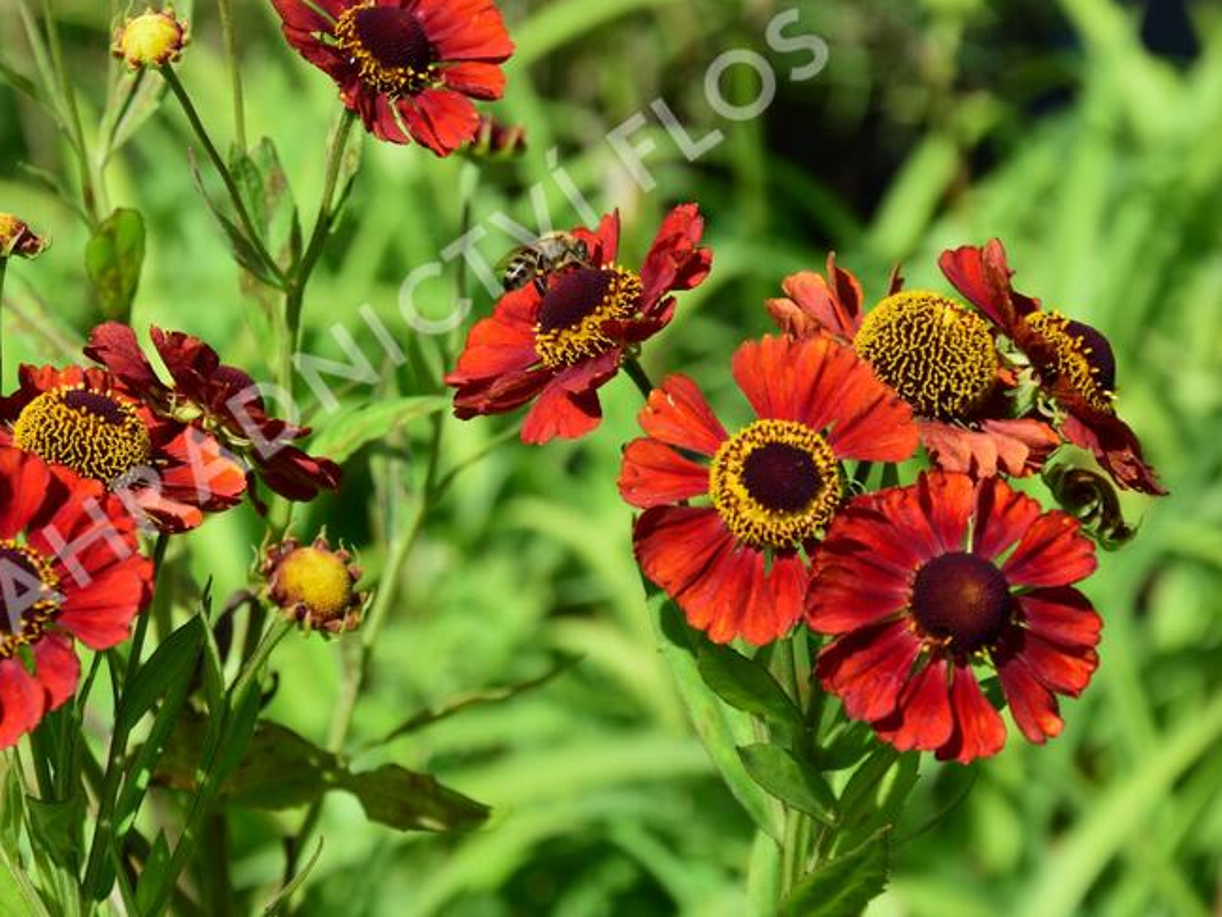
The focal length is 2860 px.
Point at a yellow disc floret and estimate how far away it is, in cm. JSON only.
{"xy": [930, 353], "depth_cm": 43.7}
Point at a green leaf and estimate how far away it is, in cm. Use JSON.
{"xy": [708, 712], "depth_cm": 46.6}
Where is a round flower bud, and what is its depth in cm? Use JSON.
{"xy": [313, 585], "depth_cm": 43.6}
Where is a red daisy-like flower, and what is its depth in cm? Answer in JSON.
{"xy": [100, 442], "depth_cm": 42.8}
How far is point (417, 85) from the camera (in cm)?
47.4
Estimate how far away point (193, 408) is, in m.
0.446
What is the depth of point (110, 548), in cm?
40.9
